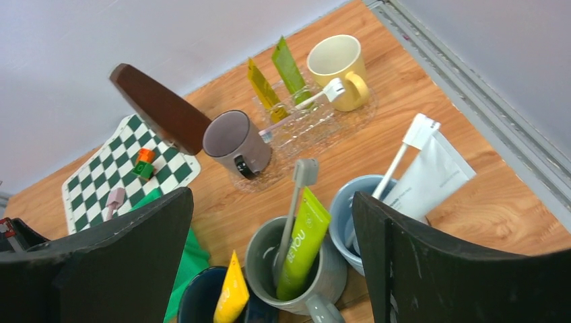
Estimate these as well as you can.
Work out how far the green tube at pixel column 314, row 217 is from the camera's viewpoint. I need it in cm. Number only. 27.3
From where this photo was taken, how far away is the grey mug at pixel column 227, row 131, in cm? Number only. 49.9
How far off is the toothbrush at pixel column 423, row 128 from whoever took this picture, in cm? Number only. 24.5
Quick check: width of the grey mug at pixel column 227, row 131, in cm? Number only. 7.9
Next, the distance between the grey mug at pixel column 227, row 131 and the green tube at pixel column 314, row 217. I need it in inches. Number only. 11.0
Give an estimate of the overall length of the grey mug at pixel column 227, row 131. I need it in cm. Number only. 11.5
